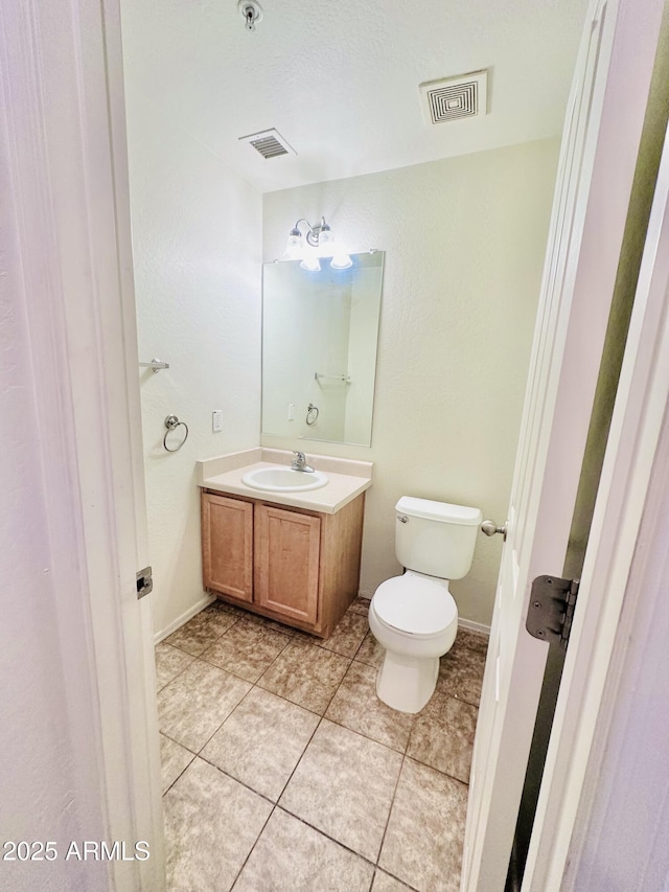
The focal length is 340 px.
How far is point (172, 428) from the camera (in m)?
1.708
